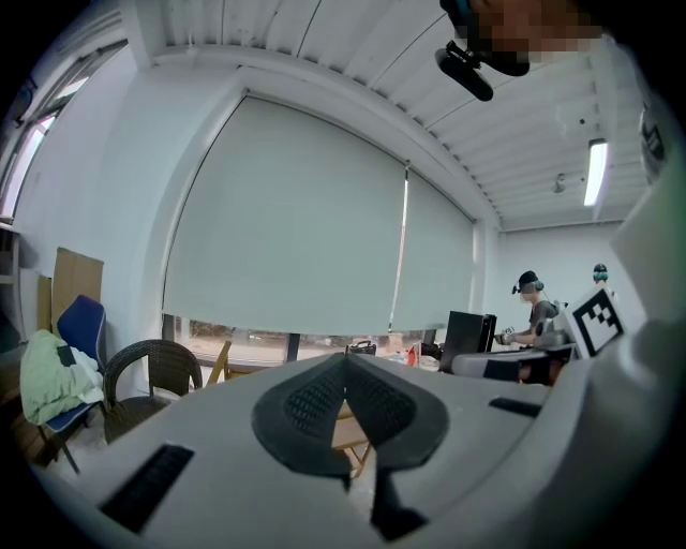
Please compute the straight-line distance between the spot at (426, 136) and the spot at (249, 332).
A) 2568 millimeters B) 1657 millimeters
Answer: A
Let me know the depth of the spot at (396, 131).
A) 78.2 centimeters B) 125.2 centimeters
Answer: B
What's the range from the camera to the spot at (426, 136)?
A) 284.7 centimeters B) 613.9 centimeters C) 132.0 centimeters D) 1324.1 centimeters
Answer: C
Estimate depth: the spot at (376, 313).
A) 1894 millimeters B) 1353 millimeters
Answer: B
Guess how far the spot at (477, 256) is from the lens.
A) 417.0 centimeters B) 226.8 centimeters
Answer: B
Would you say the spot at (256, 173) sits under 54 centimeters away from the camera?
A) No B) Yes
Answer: A
